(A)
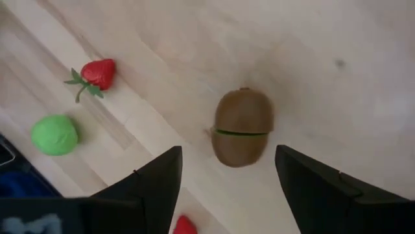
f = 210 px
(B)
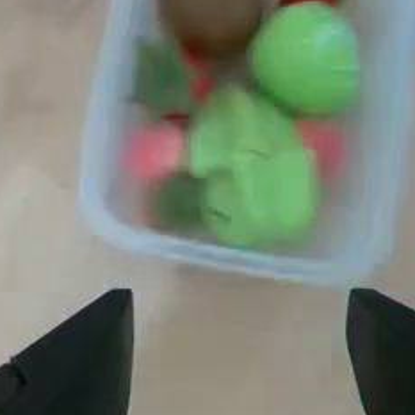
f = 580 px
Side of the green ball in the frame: right.
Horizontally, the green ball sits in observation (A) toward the left.
